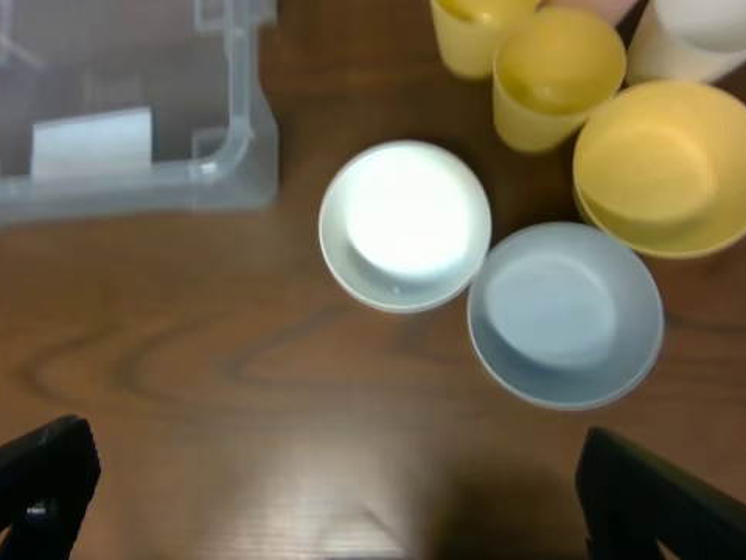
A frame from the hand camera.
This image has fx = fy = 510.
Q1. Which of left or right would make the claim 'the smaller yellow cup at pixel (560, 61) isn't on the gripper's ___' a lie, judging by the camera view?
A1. right

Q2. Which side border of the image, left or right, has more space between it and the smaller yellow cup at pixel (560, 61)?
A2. left

